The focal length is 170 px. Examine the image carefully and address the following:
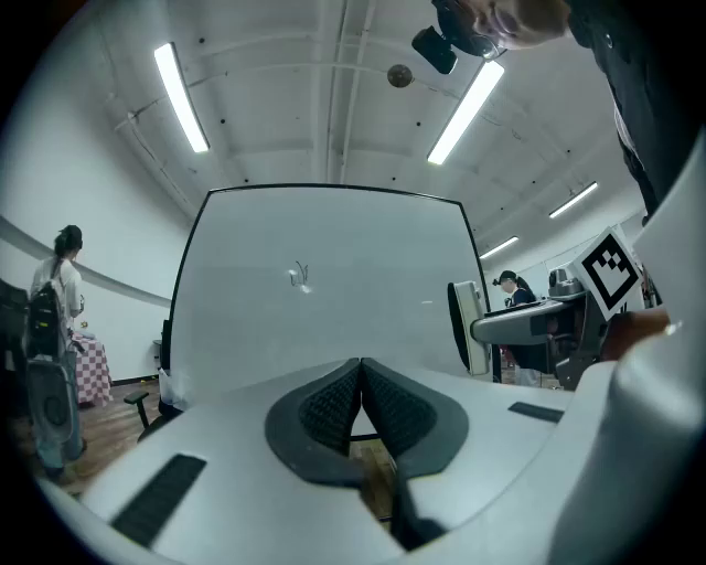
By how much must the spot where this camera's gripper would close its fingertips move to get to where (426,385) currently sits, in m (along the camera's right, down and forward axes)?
(0.026, -0.003, -0.042)

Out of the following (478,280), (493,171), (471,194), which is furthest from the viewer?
(471,194)

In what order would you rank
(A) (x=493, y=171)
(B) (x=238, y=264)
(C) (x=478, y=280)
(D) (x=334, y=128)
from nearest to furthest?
1. (B) (x=238, y=264)
2. (C) (x=478, y=280)
3. (D) (x=334, y=128)
4. (A) (x=493, y=171)

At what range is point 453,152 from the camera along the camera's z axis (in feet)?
6.544

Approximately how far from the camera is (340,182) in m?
2.630

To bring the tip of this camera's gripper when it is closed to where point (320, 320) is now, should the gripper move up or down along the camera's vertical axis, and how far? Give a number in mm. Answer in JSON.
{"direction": "down", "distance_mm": 66}

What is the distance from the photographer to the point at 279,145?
1.854 metres

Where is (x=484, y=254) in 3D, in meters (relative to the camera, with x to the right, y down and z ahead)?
(3.898, -0.780, 4.225)

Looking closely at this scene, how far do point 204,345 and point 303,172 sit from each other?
2823 mm

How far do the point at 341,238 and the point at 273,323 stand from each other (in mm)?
356

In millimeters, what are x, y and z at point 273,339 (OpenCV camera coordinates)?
(-240, 173, 444)

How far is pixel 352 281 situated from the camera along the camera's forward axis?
0.528 m

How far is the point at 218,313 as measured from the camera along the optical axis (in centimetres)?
44.1

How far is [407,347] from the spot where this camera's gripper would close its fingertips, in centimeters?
43.4

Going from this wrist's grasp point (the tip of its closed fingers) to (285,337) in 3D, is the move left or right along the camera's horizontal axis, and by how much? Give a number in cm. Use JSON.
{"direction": "left", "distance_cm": 21.1}

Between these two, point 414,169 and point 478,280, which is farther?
point 414,169

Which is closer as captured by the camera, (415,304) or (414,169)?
(415,304)

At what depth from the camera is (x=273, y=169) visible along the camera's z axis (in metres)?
2.226

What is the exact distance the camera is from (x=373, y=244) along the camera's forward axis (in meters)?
0.579

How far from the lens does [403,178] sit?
2.596 meters

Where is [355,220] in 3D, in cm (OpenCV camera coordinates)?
(0.3, -22.6, 60.2)

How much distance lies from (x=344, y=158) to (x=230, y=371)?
2737mm

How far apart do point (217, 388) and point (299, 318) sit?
353 millimetres

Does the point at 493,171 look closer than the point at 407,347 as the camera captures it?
No

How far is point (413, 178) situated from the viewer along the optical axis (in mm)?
2575

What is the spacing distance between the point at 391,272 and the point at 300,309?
31.7 cm

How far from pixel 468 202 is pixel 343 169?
2.646 metres
